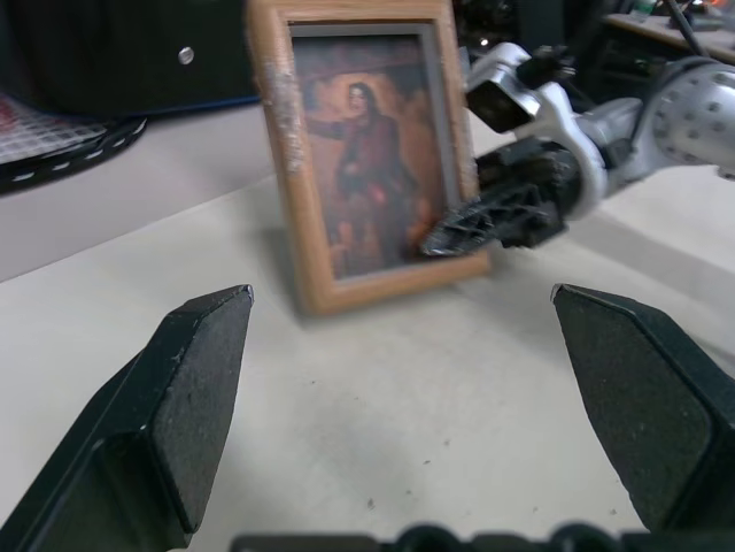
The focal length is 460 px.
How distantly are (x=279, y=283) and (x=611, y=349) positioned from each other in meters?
0.221

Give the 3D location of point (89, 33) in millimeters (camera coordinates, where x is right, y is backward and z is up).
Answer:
(-198, -317, 173)

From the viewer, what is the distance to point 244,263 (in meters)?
0.289

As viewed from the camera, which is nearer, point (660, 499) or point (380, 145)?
point (660, 499)

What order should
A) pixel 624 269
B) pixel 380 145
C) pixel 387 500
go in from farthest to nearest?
1. pixel 624 269
2. pixel 380 145
3. pixel 387 500

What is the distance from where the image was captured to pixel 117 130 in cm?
36.5

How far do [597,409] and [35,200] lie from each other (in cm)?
36.7

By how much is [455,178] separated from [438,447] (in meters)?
0.150

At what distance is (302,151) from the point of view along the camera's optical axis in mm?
229

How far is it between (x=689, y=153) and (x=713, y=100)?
0.103ft

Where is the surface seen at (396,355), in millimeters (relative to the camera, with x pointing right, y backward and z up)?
(16, -252, -43)

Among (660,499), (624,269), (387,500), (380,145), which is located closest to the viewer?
(660,499)

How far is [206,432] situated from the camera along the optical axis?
0.075 meters

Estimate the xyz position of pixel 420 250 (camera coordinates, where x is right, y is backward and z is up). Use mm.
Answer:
(31, -263, 16)

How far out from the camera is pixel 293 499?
185 mm

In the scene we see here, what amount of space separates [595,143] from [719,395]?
24.9cm

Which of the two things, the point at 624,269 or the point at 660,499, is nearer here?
the point at 660,499

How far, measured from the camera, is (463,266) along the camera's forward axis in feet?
0.895

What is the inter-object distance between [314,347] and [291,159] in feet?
0.328

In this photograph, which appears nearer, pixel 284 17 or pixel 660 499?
pixel 660 499

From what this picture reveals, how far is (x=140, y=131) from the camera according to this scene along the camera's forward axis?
0.385 m

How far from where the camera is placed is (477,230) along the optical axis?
264mm

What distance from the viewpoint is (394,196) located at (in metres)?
0.256
